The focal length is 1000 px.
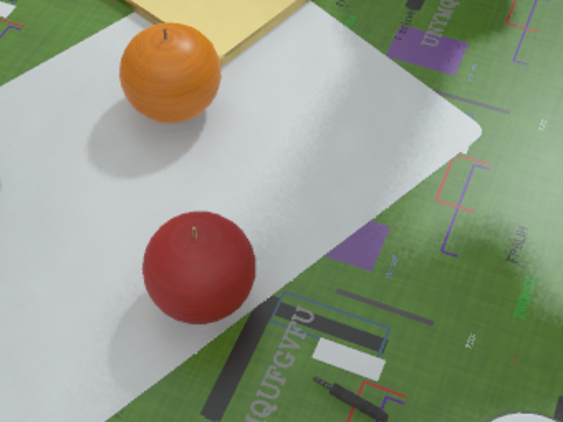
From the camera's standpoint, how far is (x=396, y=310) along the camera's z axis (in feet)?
2.32

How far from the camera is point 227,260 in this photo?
0.66 meters

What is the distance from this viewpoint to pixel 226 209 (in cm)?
76.1

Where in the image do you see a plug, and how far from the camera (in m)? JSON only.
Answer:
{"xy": [355, 401], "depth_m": 0.657}

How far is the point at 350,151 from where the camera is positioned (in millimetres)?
794

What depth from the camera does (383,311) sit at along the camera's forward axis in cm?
70.6

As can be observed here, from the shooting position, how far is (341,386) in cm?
66.5

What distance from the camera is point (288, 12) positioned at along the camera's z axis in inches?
34.79
